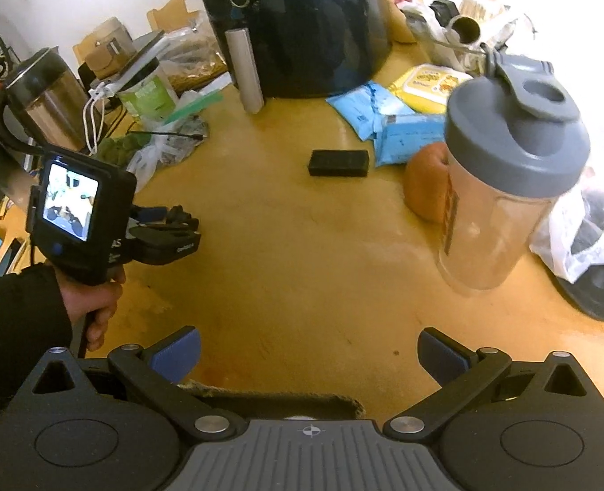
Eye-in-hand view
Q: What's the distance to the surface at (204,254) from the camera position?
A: 0.366 meters.
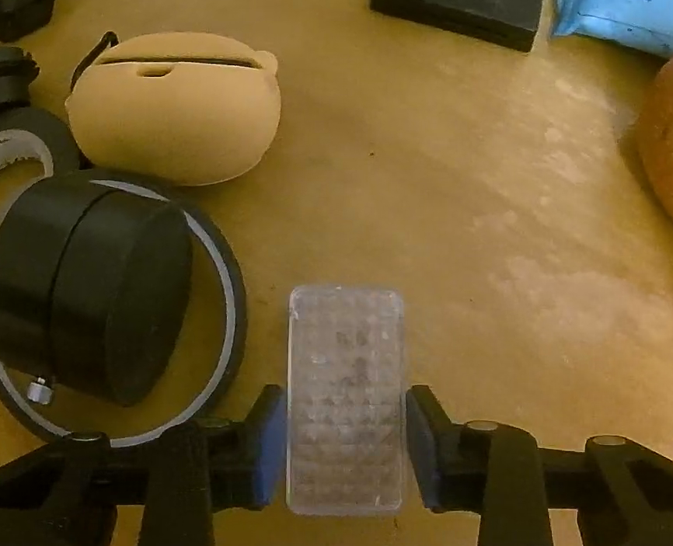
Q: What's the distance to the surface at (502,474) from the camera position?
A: 0.079 meters.
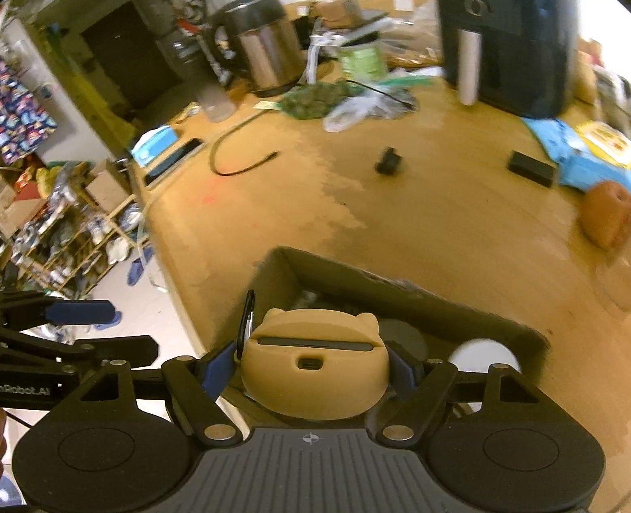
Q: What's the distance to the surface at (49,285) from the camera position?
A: 1.419 meters.
